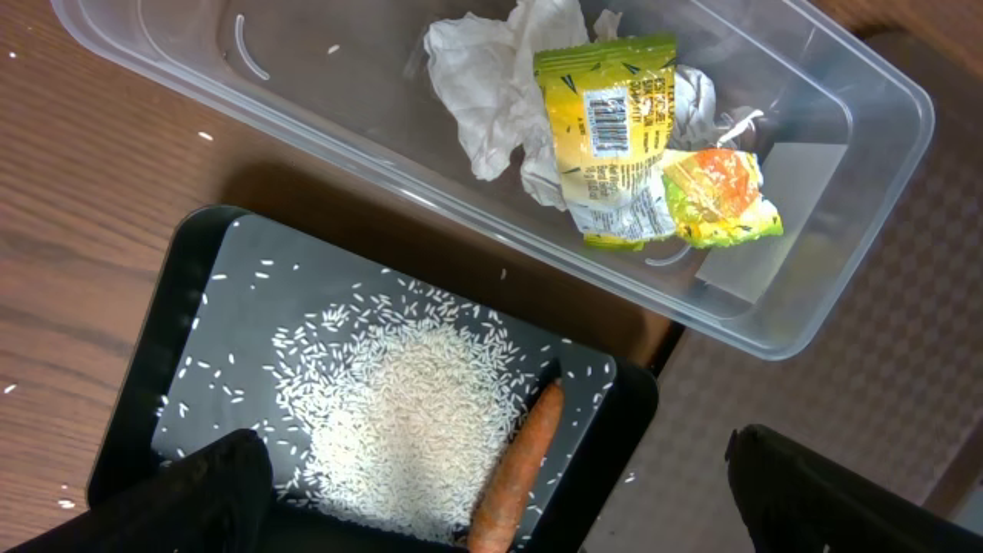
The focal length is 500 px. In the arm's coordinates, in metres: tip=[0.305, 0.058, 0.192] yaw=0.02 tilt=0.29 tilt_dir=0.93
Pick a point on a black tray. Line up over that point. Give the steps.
Black tray: at (226, 237)
Where the gripper would land: (430, 257)
Gap right in the picture ~ -0.109 m
Gap up in the picture ~ 0.014 m
Picture right, in the arm's axes = (cos(yaw), sin(yaw)) = (cos(0.02), sin(0.02)) = (1.000, 0.020)
Picture up, in the arm's axes = (-sin(yaw), cos(yaw)) = (-0.020, 1.000)
Move = gap right * picture right + gap up * picture up = -0.109 * (1.000, 0.020) + 0.014 * (-0.020, 1.000) = (-0.109, 0.012) m
Goal = tip + move = (0.305, 0.058) + (-0.109, 0.012) = (0.196, 0.070) m
Length of the move = sqrt((-0.109)**2 + 0.012**2) = 0.110 m
Already lined up (within 0.02 m)? 0.110 >= 0.02, so no
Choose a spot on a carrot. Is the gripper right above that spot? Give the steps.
Carrot: at (503, 504)
Where the gripper would land: (430, 257)
Gap right in the picture ~ 0.041 m
Gap up in the picture ~ -0.154 m
Picture right, in the arm's axes = (cos(yaw), sin(yaw)) = (cos(0.02), sin(0.02)) = (1.000, 0.020)
Picture up, in the arm's axes = (-sin(yaw), cos(yaw)) = (-0.020, 1.000)
Move = gap right * picture right + gap up * picture up = 0.041 * (1.000, 0.020) + (-0.154) * (-0.020, 1.000) = (0.044, -0.153) m
Goal = tip + move = (0.305, 0.058) + (0.044, -0.153) = (0.349, -0.095) m
Length of the move = sqrt(0.044**2 + (-0.153)**2) = 0.159 m
Lined up (within 0.02 m)? 0.159 >= 0.02, so no
